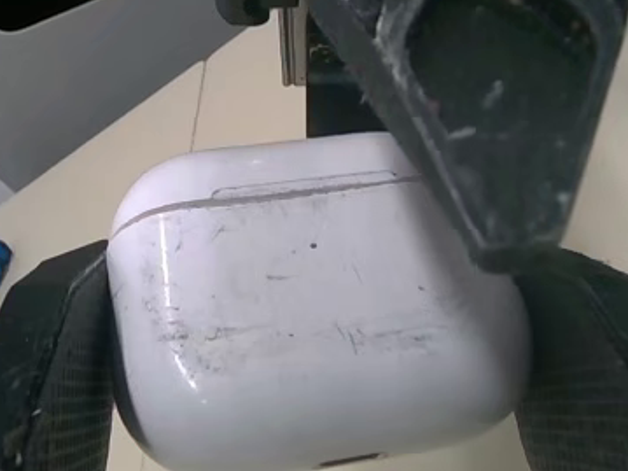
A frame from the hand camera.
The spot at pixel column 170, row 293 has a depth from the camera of 8 cm.
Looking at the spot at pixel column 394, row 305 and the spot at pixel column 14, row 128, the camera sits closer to the spot at pixel column 394, row 305.
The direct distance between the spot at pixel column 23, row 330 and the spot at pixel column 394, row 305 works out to 4 cm.
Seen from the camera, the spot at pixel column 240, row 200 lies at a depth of 8 cm.
